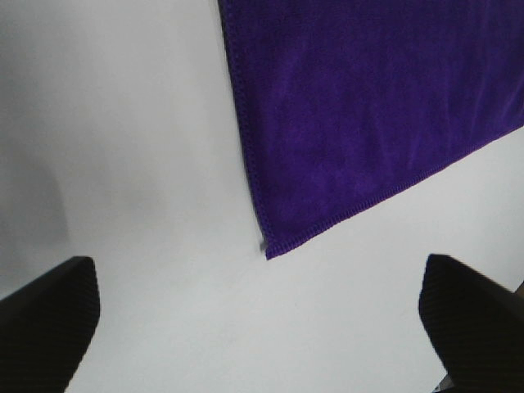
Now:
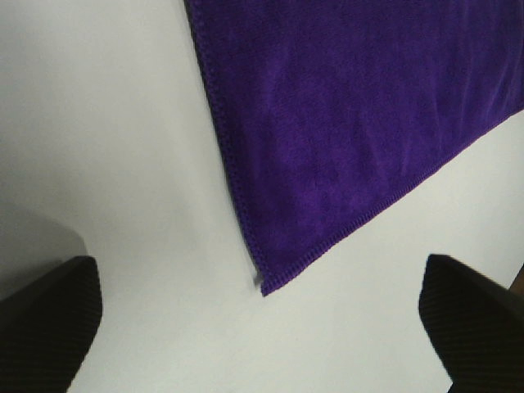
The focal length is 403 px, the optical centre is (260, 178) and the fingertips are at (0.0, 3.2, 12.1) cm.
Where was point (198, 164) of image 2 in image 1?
[218, 136]
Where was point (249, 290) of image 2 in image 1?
[255, 253]
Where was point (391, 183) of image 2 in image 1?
[397, 175]
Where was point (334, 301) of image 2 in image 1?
[333, 275]
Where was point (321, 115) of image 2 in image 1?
[333, 104]
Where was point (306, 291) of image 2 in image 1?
[307, 262]
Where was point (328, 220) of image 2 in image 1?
[333, 201]
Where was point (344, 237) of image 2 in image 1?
[346, 218]
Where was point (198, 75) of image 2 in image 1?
[224, 60]
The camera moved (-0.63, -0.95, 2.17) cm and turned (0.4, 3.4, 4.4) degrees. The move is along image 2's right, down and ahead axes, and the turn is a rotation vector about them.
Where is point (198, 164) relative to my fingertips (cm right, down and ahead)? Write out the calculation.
Match in image 1: (218, 136)
Lens distortion: small
With the camera's turn undone = (218, 136) rotated by (-0.4, -3.4, -4.4) degrees = (191, 143)
Shift in y = 143 - 164 = -21 px
Pixels from centre = 143 - 178 = -35 px
Depth = (focal length × move down - pixels from centre × move ahead) / shift = (403 × (-0.95) - (-35) × 2.17) / (-21) = (-382.85 - (-75.95)) / (-21) = -306.9 / (-21) = 14.6 cm
Right of the camera = (x - centre x) × depth / focal length = (198 - 260) × 14.6 / 403 = -2.2 cm
Down from the camera = (y - centre y) × depth / focal length = (164 - 178) × 14.6 / 403 = -0.5 cm
From the fingertips = (right, down, depth) - fingertips = (-2.2, -0.5, 14.6) - (0.0, 3.2, 12.1) = (-2.2, -3.7, 2.5) cm
Between the fingers? no
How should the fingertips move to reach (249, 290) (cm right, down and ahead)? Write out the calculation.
Match in image 1: (255, 253)
Lens distortion: small
With the camera's turn undone = (255, 253) rotated by (-0.4, -3.4, -4.4) degrees = (237, 257)
Shift in y = 257 - 290 = -33 px
Pixels from centre = 257 - 178 = 79 px
Depth = (focal length × move down - pixels from centre × move ahead) / shift = (403 × (-0.95) - 79 × 2.17) / (-33) = (-382.85 - 171.43) / (-33) = -554.28 / (-33) = 16.8 cm
Right of the camera = (x - centre x) × depth / focal length = (249 - 260) × 16.8 / 403 = -0.5 cm
Down from the camera = (y - centre y) × depth / focal length = (290 - 178) × 16.8 / 403 = 4.7 cm
From the fingertips = (right, down, depth) - fingertips = (-0.5, 4.7, 16.8) - (0.0, 3.2, 12.1) = (-0.5, 1.5, 4.7) cm
Between the fingers? no
